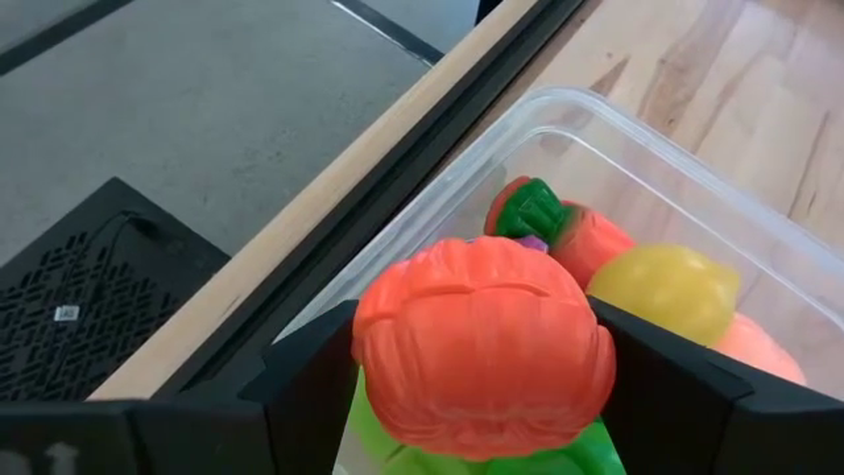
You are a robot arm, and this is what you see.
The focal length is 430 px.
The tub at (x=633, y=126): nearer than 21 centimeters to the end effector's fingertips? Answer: yes
